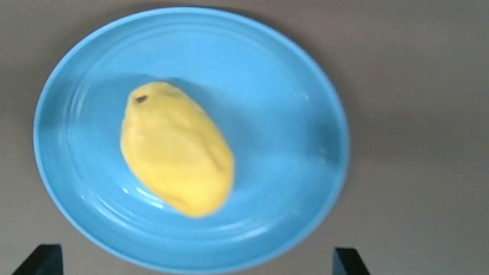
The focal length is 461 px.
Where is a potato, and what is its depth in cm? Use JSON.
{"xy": [176, 148], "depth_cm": 25.0}
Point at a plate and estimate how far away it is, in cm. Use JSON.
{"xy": [289, 112], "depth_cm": 28.7}
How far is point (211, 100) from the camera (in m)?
0.288
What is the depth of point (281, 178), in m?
0.305
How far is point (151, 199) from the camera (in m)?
0.316
